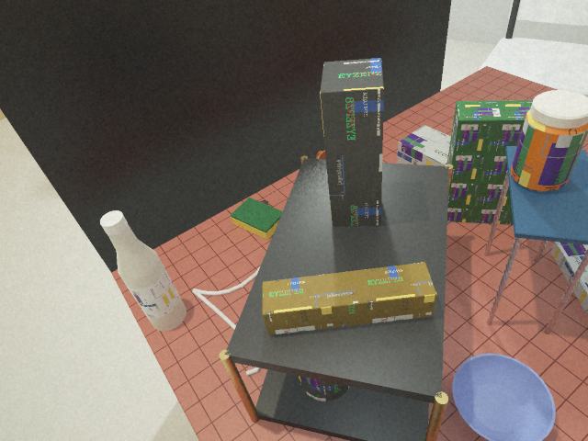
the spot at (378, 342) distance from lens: 45 cm.
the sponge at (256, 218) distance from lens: 83 cm.
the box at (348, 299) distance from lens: 44 cm.
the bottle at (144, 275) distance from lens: 61 cm.
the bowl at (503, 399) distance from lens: 56 cm.
